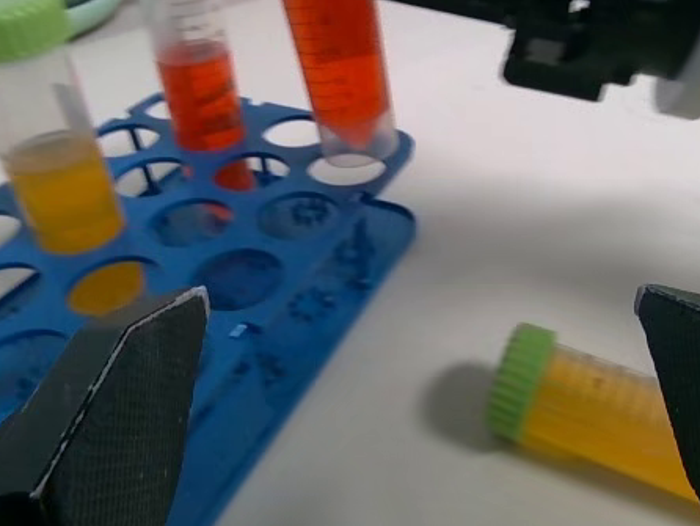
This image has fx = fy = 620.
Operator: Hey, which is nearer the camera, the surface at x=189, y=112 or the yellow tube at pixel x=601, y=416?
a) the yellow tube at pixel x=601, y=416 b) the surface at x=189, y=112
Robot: a
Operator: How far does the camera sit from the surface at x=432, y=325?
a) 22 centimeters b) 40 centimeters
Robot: a
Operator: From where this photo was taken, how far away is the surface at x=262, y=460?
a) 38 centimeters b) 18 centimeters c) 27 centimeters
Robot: b
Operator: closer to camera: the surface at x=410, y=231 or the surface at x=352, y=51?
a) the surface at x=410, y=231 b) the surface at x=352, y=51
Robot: b
